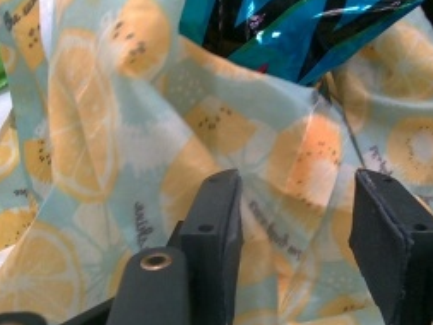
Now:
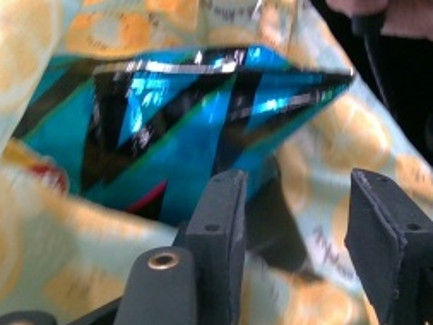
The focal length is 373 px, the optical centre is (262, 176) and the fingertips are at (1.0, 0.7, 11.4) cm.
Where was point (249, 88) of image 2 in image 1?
out of view
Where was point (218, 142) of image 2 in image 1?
[312, 36]
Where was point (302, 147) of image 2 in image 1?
[363, 78]
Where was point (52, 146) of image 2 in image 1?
[180, 23]
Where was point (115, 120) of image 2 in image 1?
[234, 4]
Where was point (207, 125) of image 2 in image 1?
[307, 18]
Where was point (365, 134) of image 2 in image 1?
[426, 61]
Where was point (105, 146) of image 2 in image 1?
[224, 27]
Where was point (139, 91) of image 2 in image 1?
out of view
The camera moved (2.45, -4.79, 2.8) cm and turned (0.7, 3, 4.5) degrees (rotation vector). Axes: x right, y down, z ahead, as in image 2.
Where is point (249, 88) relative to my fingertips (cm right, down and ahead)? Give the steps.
In image 1: out of view, so can't triangulate
Estimated depth ~ 13.0 cm
Right of the camera = (x - centre x) * depth / focal length = (249 - 262) * 13.0 / 373 = -0.5 cm
Down from the camera = (y - centre y) * depth / focal length = (88 - 176) * 13.0 / 373 = -3.1 cm
Offset = (right, down, depth) - fingertips = (-0.5, -3.1, 13.0) - (1.0, 0.7, 11.4) = (-1.5, -3.8, 1.6) cm
Between the fingers? no
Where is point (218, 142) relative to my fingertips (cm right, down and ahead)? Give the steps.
In image 1: (312, 36)
Lens distortion: small
With the camera's turn undone = (312, 36) rotated by (-0.7, -3, -4.5) degrees = (281, 39)
Parallax in y = 39 - 142 = -103 px
Pixels from centre = 39 - 176 = -137 px
Depth = (focal length * move down - pixels from centre * move ahead) / parallax = (373 * (-4.79) - (-137) * 2.8) / (-103) = (-1786.67 - (-383.6)) / (-103) = -1403.07 / (-103) = 13.6 cm
Right of the camera = (x - centre x) * depth / focal length = (218 - 262) * 13.6 / 373 = -1.6 cm
Down from the camera = (y - centre y) * depth / focal length = (142 - 176) * 13.6 / 373 = -1.2 cm
Offset = (right, down, depth) - fingertips = (-1.6, -1.2, 13.6) - (1.0, 0.7, 11.4) = (-2.6, -1.9, 2.2) cm
Between the fingers? no
